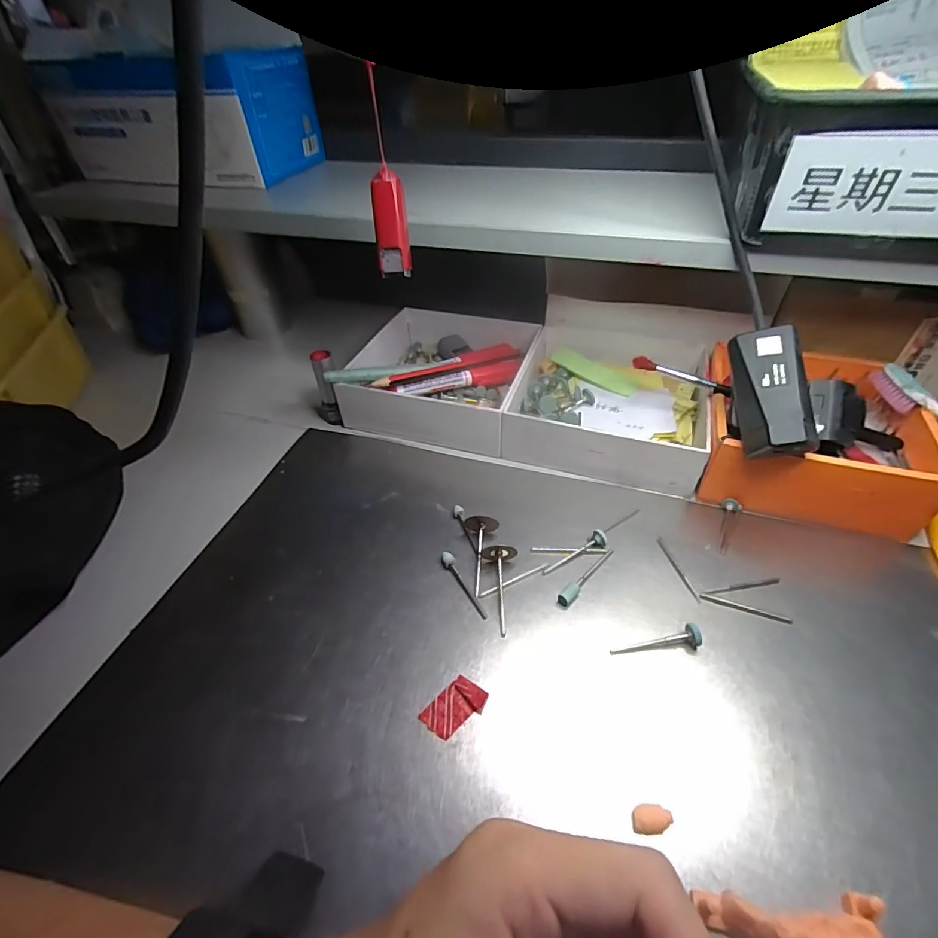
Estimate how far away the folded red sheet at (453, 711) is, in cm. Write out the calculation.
Edge pixels: (430, 731), (477, 685)
True size ≈ 3.0 cm
Apparent size = sqrt((477 - 430)^2 + (731 - 685)^2) = 66 px
Focal length ≈ 470 px
Distance = focal length * true size / apparent size = 470 * 3.0 / 66 = 21.4 cm
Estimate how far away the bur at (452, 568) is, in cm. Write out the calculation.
Edge pixels: (443, 551), (482, 618)
True size ≈ 4.3 cm
Apparent size = sqrt((482 - 443)^2 + (618 - 551)^2) = 78 px
Distance = focal length * true size / apparent size = 470 * 4.3 / 78 = 25.9 cm
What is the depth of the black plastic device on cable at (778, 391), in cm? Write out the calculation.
Edge pixels: (758, 330), (780, 453)
True size ≈ 6.7 cm
Apparent size = sqrt((780 - 758)^2 + (453 - 330)^2) = 125 px
Distance = focal length * true size / apparent size = 470 * 6.7 / 125 = 25.2 cm
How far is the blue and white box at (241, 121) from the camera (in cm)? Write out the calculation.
Edge pixels: (56, 125), (316, 115)
True size ≈ 21.8 cm
Apparent size = sqrt((316 - 56)^2 + (125 - 115)^2) = 260 px
Distance = focal length * true size / apparent size = 470 * 21.8 / 260 = 39.4 cm
